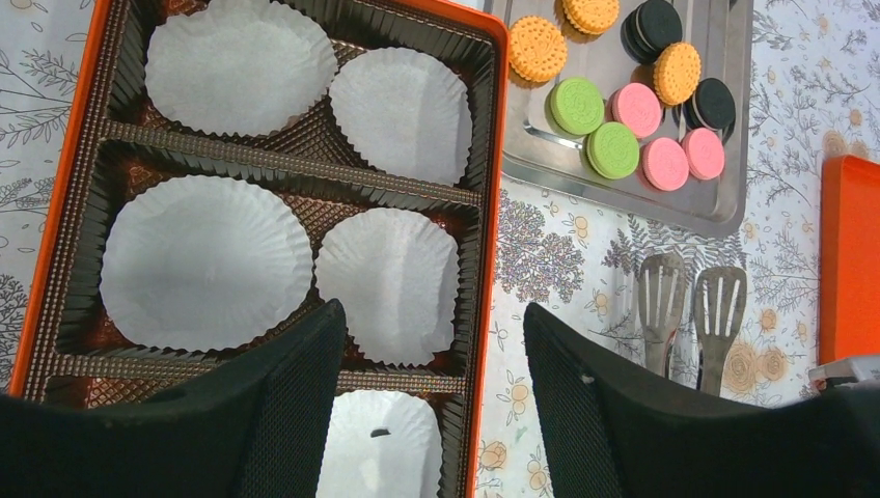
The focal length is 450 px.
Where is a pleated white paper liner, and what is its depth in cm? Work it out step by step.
Location: (205, 272)
Opposite edges: (199, 350), (215, 177)
Apparent size = sqrt((215 - 199)**2 + (350 - 177)**2) = 174 px
Physical size ~ 9.0 cm
Distance from the camera = focal length * physical size / apparent size = 450 * 9.0 / 174 = 23.3 cm
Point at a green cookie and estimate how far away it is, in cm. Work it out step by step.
Location: (576, 98)
Opposite edges: (566, 79), (587, 132)
Apparent size = sqrt((587 - 566)**2 + (132 - 79)**2) = 57 px
Physical size ~ 4.3 cm
Distance from the camera = focal length * physical size / apparent size = 450 * 4.3 / 57 = 33.9 cm
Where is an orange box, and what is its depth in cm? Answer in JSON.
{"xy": [81, 365], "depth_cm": 18.8}
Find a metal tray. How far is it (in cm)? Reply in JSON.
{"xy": [704, 208], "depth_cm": 38.0}
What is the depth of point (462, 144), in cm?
28.6
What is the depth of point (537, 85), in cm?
33.5
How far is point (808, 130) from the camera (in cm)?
44.3
